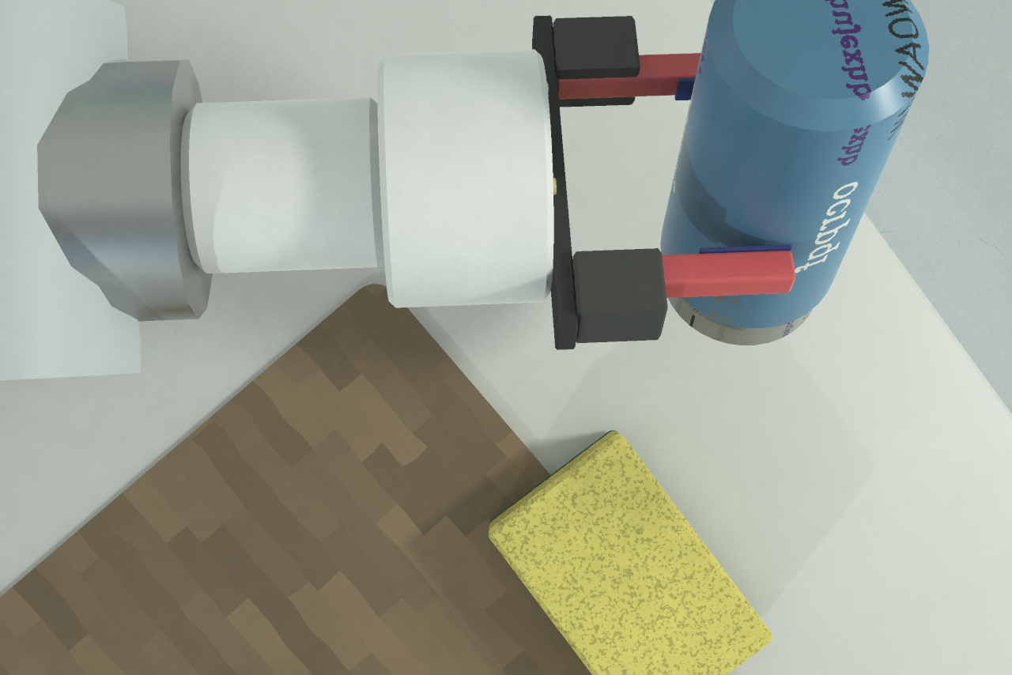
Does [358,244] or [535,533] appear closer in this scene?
[358,244]

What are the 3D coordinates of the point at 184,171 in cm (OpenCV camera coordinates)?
(-9.3, -4.8, 43.9)

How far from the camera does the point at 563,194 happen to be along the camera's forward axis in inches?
17.96

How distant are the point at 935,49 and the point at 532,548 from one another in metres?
0.861

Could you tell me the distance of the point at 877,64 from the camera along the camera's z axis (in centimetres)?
40.2

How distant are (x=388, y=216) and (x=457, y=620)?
24.8cm

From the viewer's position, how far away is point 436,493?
62.5 centimetres

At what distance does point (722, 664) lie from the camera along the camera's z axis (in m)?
0.593

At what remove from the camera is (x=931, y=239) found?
1301 mm

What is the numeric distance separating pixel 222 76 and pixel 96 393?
0.142m

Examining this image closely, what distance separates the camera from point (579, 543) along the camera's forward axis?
0.593 m

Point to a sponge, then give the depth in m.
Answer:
(625, 571), 0.593 m

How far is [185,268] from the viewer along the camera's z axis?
442 mm

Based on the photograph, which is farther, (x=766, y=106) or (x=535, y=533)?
(x=535, y=533)

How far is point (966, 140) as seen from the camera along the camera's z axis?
1.302 m

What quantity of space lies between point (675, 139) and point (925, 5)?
762 mm

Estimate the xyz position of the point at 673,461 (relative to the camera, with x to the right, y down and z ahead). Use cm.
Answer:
(6.9, 5.2, 62.8)
